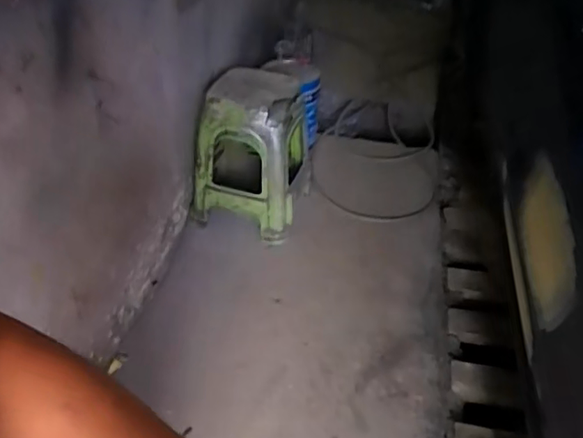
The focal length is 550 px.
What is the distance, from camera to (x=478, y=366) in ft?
5.354

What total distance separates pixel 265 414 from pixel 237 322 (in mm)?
288

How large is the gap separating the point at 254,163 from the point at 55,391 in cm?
173.1

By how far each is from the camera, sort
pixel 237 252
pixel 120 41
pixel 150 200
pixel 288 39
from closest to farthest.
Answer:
1. pixel 120 41
2. pixel 150 200
3. pixel 237 252
4. pixel 288 39

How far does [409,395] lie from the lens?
1.516 meters

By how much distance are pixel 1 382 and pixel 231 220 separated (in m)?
1.550

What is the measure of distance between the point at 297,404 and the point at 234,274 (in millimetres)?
468

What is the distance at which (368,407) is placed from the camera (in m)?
1.481

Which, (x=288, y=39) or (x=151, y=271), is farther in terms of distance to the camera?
(x=288, y=39)

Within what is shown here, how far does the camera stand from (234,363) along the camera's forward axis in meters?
1.591

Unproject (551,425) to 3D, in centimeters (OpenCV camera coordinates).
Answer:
(64.9, 51.7, 140.3)

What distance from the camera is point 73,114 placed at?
1.056m

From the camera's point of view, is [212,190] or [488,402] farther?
[212,190]

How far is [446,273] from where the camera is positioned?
1.895 metres

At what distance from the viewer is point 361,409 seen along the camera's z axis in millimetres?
1478

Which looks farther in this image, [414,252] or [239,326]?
[414,252]

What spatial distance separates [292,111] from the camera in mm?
1662

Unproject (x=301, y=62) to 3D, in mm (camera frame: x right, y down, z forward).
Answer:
(34, -567, 2022)

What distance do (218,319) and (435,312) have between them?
673 millimetres

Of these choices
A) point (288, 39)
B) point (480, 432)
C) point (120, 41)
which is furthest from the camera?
point (288, 39)

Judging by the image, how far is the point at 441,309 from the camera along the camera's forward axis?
1.751 metres

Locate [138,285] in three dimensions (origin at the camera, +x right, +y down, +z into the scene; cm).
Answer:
(-46.0, 20.0, 164.1)

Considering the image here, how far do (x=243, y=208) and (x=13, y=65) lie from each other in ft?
3.226
